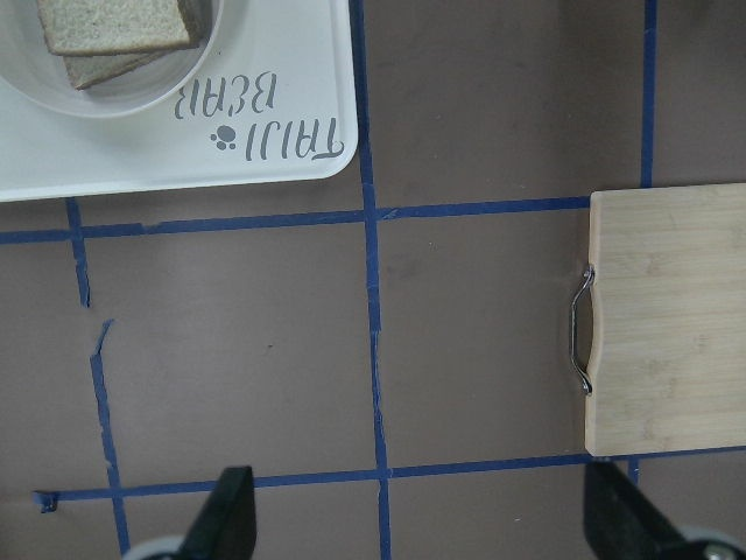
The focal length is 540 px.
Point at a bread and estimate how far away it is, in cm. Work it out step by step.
Position in the image: (111, 22)
Edge pixels: (44, 28), (198, 28)
Size in the image = 198 - 44 = 154 px
Real size ≈ 10.8 cm
Distance = focal length * real size / size in the image = 540 * 10.8 / 154 = 37.9 cm
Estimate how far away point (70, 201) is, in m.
0.44
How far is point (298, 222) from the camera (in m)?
0.46
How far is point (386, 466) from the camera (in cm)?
50.3
